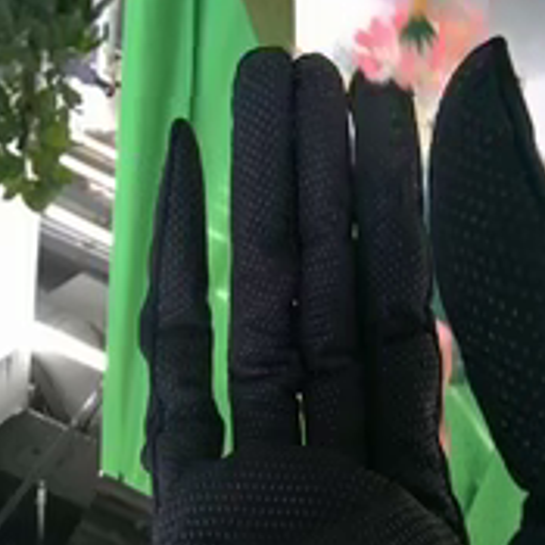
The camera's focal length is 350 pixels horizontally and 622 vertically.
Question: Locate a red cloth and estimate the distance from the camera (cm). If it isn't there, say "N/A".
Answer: N/A

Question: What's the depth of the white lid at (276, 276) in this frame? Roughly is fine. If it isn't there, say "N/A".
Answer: N/A

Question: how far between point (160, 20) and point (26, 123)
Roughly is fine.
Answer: About 221 cm.

